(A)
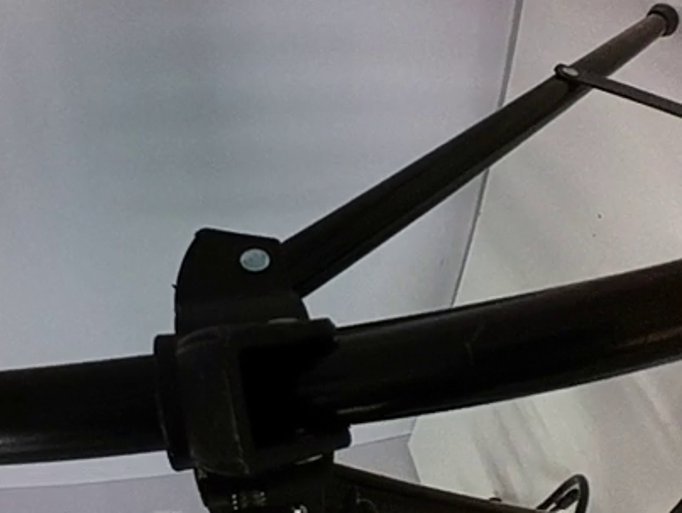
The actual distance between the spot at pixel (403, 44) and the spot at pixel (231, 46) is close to 14.6 centimetres.
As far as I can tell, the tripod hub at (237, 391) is 7.5 centimetres from the camera.
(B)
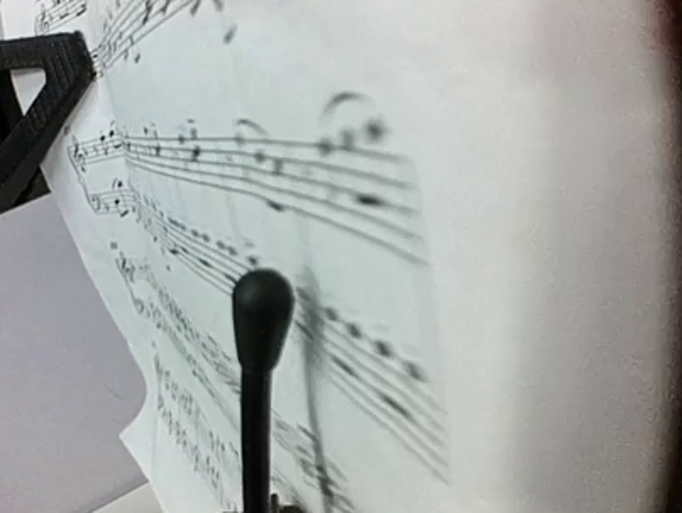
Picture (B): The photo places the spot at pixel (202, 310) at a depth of 12.1 centimetres.
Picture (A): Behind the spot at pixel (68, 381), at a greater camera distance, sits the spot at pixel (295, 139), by 41.3 centimetres.
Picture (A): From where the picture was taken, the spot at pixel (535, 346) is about 8.4 centimetres away.
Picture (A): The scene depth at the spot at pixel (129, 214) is 51.4 centimetres.
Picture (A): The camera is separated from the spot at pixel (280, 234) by 57.8 centimetres.
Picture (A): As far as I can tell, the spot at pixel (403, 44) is 47.1 centimetres from the camera.
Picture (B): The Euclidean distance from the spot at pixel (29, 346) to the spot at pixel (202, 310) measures 64.4 centimetres.
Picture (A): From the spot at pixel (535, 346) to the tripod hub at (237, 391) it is 4.4 centimetres.
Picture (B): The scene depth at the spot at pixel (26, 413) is 65.8 centimetres.
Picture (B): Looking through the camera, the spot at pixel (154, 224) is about 13.4 centimetres away.
